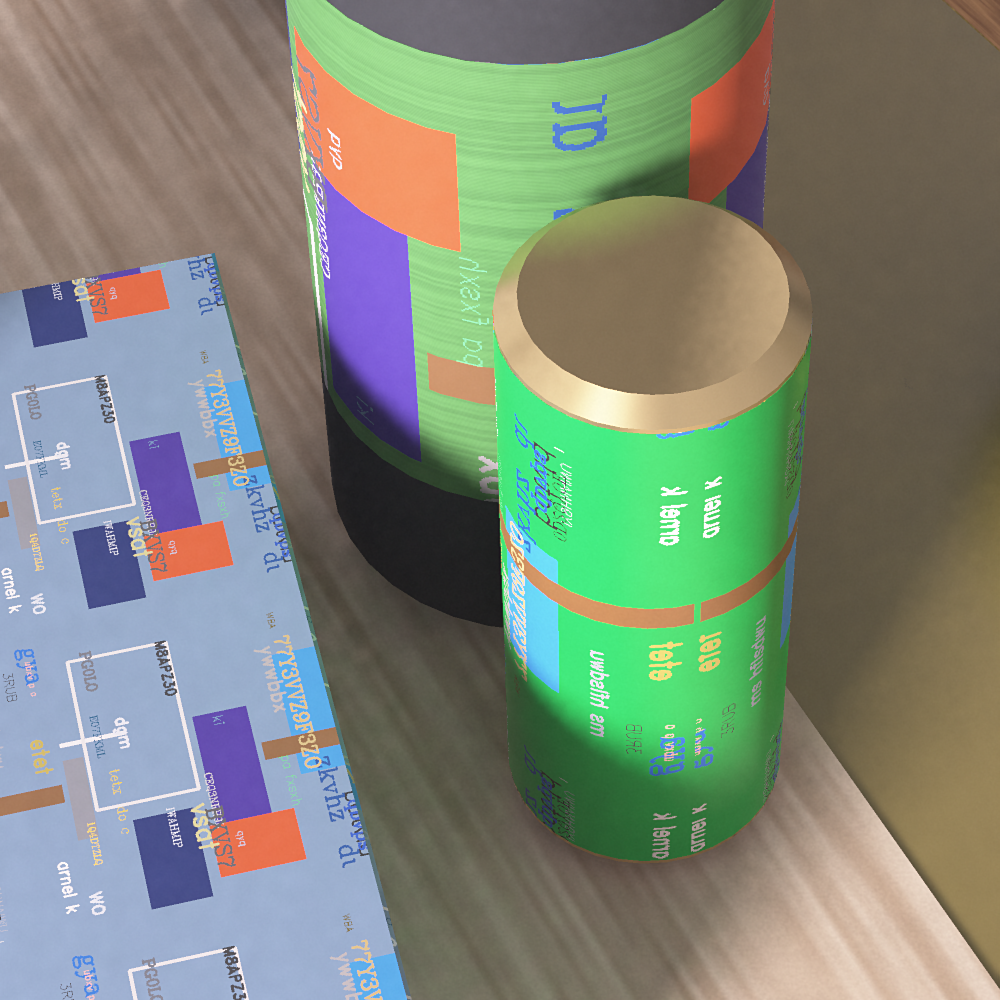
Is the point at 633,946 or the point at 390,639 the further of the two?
the point at 390,639

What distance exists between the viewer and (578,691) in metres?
0.592

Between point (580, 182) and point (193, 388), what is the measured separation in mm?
90

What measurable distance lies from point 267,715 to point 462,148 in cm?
10.3

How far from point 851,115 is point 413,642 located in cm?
18.1

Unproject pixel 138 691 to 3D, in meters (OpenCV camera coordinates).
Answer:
(-0.063, 0.033, 0.572)

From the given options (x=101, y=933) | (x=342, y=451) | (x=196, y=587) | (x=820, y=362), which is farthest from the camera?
(x=820, y=362)

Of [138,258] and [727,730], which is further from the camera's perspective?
[138,258]

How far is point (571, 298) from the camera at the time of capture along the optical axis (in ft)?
1.788

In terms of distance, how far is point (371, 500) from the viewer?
663 mm

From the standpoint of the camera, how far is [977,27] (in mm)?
2076

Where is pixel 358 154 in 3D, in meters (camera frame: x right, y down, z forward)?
(-0.025, -0.061, 0.583)

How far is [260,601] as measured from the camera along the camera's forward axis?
0.584 metres

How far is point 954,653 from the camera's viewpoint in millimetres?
665

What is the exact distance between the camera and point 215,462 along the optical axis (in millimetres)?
605

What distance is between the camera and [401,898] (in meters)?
0.629

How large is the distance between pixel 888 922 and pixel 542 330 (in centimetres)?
15.1
